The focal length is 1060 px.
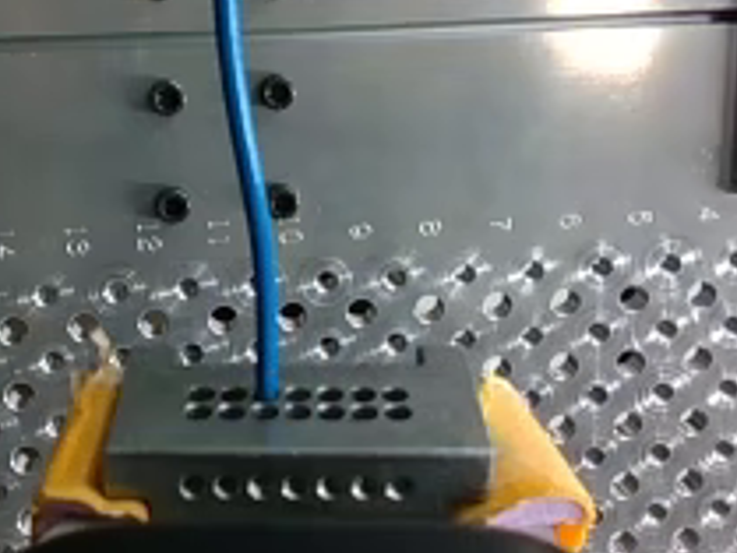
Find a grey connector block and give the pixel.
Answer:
(301, 435)

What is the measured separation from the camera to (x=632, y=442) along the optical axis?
1.088 ft

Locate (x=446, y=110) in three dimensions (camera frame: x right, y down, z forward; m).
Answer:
(0.021, -0.046, 0.295)

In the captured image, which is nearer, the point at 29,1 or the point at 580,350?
the point at 29,1

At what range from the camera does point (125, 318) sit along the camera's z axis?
299 millimetres

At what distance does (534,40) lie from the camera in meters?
0.293

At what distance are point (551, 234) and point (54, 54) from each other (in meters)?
0.147

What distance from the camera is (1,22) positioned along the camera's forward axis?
0.891ft

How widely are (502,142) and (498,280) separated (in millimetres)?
40

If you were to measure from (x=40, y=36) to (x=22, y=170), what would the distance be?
0.036 metres

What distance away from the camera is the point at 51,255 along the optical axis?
0.954ft

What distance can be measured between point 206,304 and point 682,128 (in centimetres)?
14.3

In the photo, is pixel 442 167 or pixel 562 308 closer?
pixel 442 167

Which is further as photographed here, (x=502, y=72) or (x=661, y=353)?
(x=661, y=353)

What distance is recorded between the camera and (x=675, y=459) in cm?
33.5

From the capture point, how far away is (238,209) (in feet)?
0.966

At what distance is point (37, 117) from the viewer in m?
0.280

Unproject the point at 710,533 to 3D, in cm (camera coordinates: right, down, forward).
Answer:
(10.6, 8.0, 34.4)
